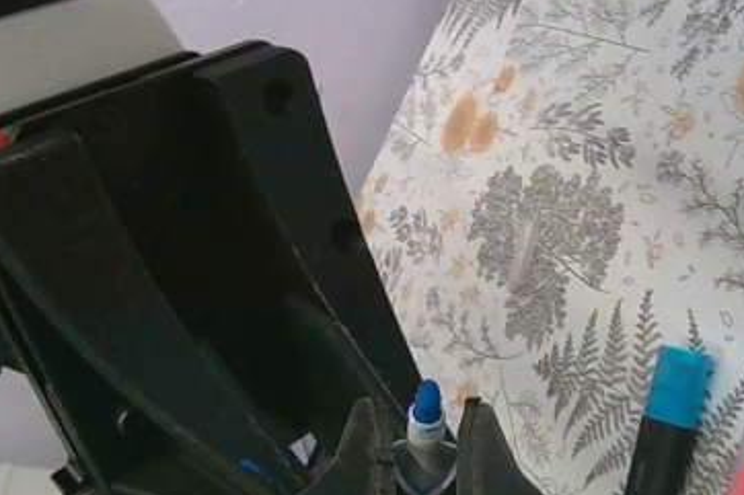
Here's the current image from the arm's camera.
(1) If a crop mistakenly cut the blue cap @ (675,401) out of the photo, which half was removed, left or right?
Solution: right
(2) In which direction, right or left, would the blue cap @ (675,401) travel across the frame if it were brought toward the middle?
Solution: left
